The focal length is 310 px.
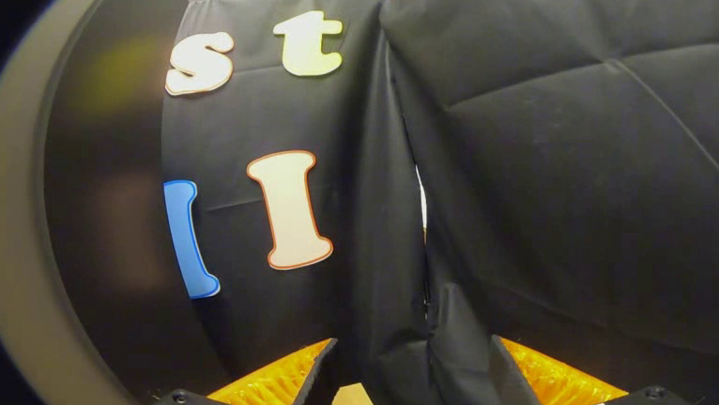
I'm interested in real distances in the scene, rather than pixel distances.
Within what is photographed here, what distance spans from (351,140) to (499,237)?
0.474 meters

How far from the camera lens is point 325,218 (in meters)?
0.733

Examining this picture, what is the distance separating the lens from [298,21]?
2.398 feet

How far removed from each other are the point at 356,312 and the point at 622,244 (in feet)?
2.195

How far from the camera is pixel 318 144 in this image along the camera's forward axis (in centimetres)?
73.6

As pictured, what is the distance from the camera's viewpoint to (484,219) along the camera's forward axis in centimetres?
49.5

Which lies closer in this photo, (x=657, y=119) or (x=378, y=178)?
(x=657, y=119)

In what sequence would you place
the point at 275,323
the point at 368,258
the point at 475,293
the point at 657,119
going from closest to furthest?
the point at 657,119 → the point at 475,293 → the point at 275,323 → the point at 368,258

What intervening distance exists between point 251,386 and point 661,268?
366 millimetres

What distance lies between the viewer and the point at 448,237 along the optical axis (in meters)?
0.644

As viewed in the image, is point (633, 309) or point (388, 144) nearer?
point (633, 309)

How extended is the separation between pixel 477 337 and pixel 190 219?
28.88 inches

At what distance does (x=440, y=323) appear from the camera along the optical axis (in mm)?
708

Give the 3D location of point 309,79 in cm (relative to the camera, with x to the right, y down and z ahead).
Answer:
(-14.6, -36.9, 73.7)

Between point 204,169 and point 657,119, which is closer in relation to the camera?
point 657,119

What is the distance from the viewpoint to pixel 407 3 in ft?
2.047

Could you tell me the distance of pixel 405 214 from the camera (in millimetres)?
745

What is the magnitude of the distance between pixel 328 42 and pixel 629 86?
775 mm

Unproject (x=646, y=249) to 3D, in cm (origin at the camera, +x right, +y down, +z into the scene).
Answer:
(29.5, 5.3, 20.3)

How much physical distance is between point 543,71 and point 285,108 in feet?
1.938

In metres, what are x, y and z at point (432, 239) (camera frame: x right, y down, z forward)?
(0.183, 0.105, 0.736)

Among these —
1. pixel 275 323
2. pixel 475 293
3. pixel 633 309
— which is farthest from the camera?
pixel 275 323

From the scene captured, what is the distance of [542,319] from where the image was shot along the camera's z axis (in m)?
0.383
